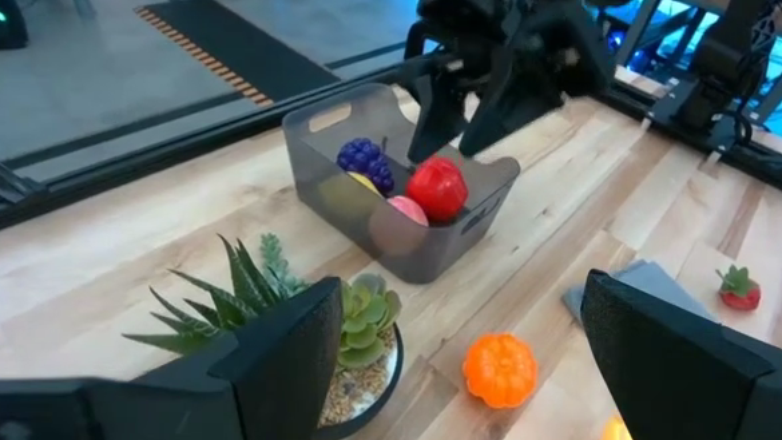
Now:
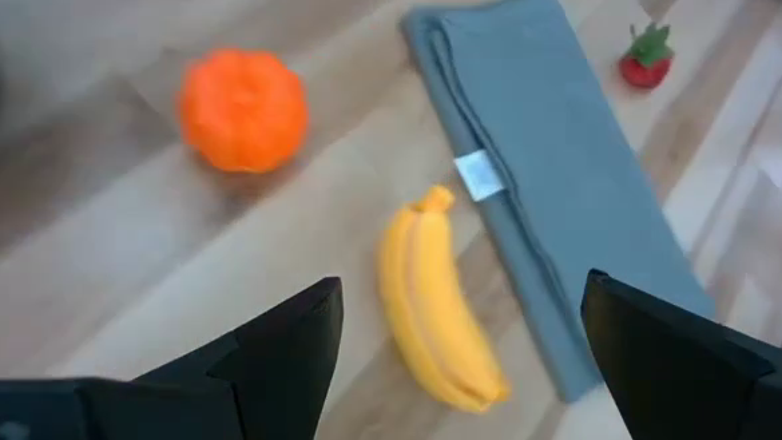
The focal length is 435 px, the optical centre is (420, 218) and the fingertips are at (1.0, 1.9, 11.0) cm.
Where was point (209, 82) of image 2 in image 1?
[485, 355]
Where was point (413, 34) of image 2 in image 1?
[572, 302]
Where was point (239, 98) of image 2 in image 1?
[503, 362]
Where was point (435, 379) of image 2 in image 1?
out of view
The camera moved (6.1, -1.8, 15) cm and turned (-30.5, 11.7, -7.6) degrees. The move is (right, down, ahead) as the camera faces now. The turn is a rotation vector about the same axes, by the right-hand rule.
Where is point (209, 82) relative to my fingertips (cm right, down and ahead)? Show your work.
Same point in image 1: (485, 355)
Lens distortion: small
Corrected for the turn = (485, 355) rotated by (30.5, -11.7, 7.6) degrees = (391, 118)
Shift in x = 391 - 209 = 182 px
Pixels from centre = 391 - 420 = -29 px
Depth = (focal length · move right - pixels from centre · move ahead) / shift = (435 · 6.1 - (-29) · 15) / 182 = (2653.5 - (-435)) / 182 = 3088.5 / 182 = 17.0 cm
Right of the camera = (x - centre x) · depth / focal length = (209 - 420) · 17.0 / 435 = -8.2 cm
Down from the camera = (y - centre y) · depth / focal length = (82 - 218) · 17.0 / 435 = -5.3 cm
Offset = (right, down, depth) - fingertips = (-8.2, -5.3, 17.0) - (1.0, 1.9, 11.0) = (-9.2, -7.2, 6.0) cm
Between the fingers? no
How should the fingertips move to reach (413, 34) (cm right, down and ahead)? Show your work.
Same point in image 1: (572, 302)
Lens distortion: small
Corrected for the turn = (572, 302) rotated by (30.5, -11.7, 7.6) degrees = (483, 79)
Shift in x = 483 - 413 = 70 px
Pixels from centre = 483 - 420 = 63 px
Depth = (focal length · move right - pixels from centre · move ahead) / shift = (435 · 6.1 - 63 · 15) / 70 = (2653.5 - 945) / 70 = 1708.5 / 70 = 24.4 cm
Right of the camera = (x - centre x) · depth / focal length = (413 - 420) · 24.4 / 435 = -0.4 cm
Down from the camera = (y - centre y) · depth / focal length = (34 - 218) · 24.4 / 435 = -10.3 cm
Offset = (right, down, depth) - fingertips = (-0.4, -10.3, 24.4) - (1.0, 1.9, 11.0) = (-1.4, -12.2, 13.4) cm
Between the fingers? no
